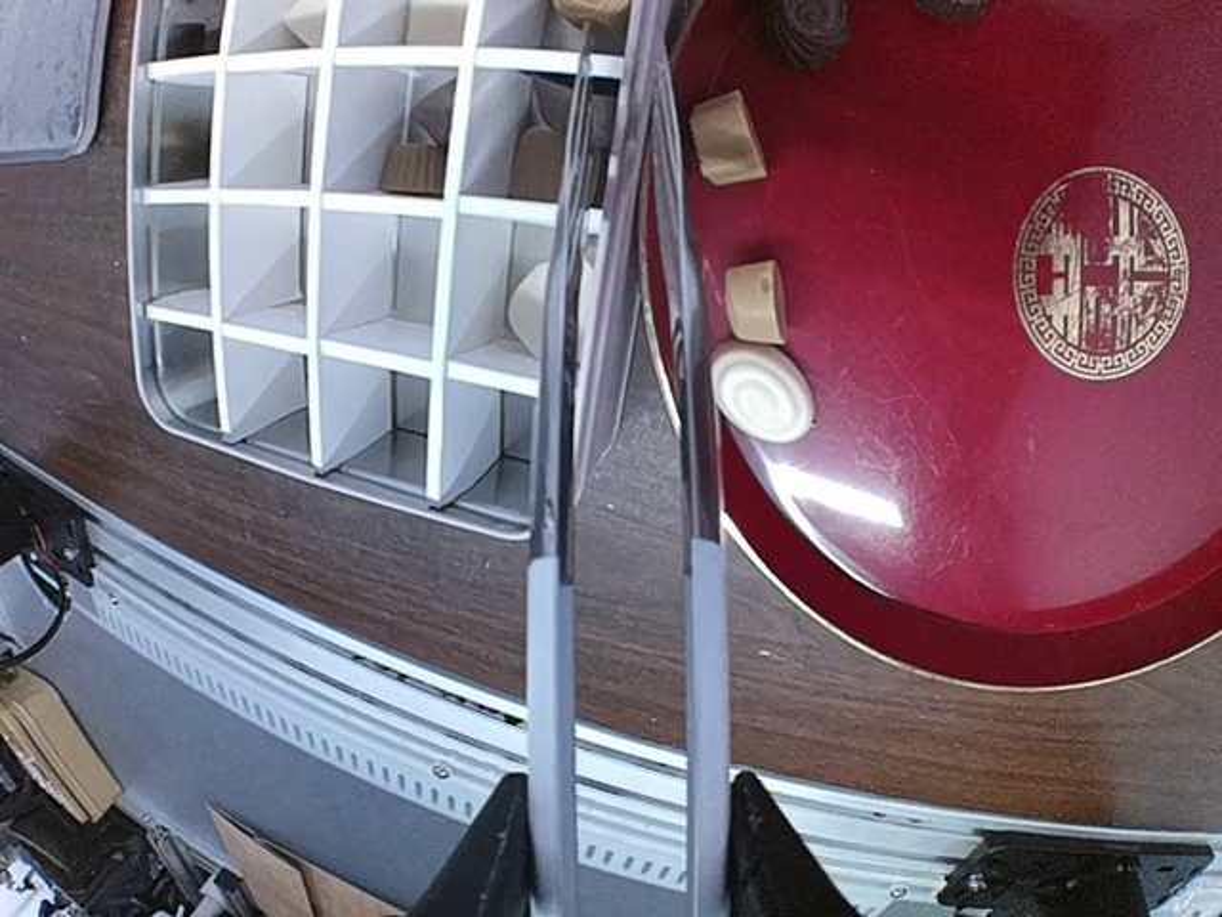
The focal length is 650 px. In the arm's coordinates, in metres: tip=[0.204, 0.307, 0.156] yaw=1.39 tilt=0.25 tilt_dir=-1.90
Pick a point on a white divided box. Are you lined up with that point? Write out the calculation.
White divided box: at (325, 335)
Where the gripper would land: (726, 475)
Error right in the image ≈ -0.118 m
Error up in the image ≈ 0.054 m
Image right, in the arm's axes = (cos(yaw), sin(yaw)) = (cos(1.39), sin(1.39)) = (0.180, 0.984)
Image up, in the arm's axes = (-sin(yaw), cos(yaw)) = (-0.984, 0.180)
Move = error right × image right + error up × image up = -0.118 × (0.180, 0.984) + 0.054 × (-0.984, 0.180) = (-0.074, -0.106) m
Target = tip + move = (0.204, 0.307) + (-0.074, -0.106) = (0.130, 0.201) m
Length of the move = √((-0.074)² + (-0.106)²) = 0.129 m
Lined up (within 0.02 m)? 0.129 ≥ 0.02, so no
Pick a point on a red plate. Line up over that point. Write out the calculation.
Red plate: at (986, 201)
Where the gripper would land: (726, 475)
Error right in the image ≈ 0.080 m
Error up in the image ≈ 0.092 m
Image right, in the arm's axes = (cos(yaw), sin(yaw)) = (cos(1.39), sin(1.39)) = (0.180, 0.984)
Image up, in the arm's axes = (-sin(yaw), cos(yaw)) = (-0.984, 0.180)
Move = error right × image right + error up × image up = 0.080 × (0.180, 0.984) + 0.092 × (-0.984, 0.180) = (-0.076, 0.095) m
Target = tip + move = (0.204, 0.307) + (-0.076, 0.095) = (0.128, 0.402) m
Length of the move = √((-0.076)² + 0.095²) = 0.122 m
Lined up already (within 0.02 m)? 0.122 ≥ 0.02, so no
